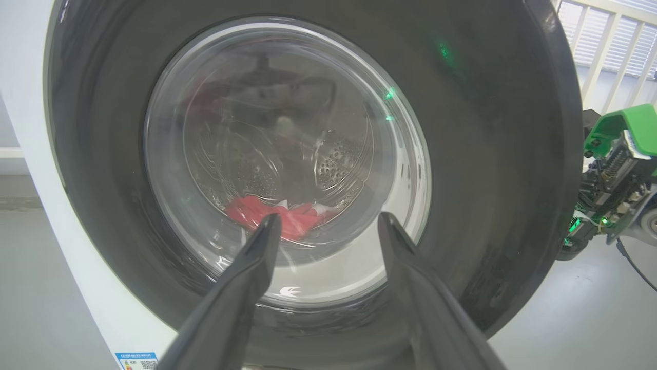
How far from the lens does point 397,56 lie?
0.271 metres

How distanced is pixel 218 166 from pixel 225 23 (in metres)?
0.196

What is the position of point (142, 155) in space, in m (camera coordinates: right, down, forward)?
(-0.229, -0.052, 0.300)

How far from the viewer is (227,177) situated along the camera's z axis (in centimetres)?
40.0

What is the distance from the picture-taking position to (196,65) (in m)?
0.281

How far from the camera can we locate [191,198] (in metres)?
0.355

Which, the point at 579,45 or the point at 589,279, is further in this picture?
the point at 579,45

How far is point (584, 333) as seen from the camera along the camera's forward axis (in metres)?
0.670

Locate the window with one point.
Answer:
(246, 210)

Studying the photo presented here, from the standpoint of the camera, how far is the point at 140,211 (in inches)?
12.02

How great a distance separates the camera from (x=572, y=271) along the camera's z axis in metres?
0.927

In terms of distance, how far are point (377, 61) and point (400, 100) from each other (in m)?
0.053

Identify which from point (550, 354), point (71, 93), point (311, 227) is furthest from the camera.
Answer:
point (550, 354)

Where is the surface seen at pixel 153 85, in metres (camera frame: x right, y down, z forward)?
(-0.199, -0.128, 0.274)

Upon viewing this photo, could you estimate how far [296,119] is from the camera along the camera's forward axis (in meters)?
0.362

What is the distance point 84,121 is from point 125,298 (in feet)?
0.872

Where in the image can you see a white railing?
[605, 46]

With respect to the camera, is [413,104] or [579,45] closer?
[413,104]

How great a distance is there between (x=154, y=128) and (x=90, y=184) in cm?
9.2
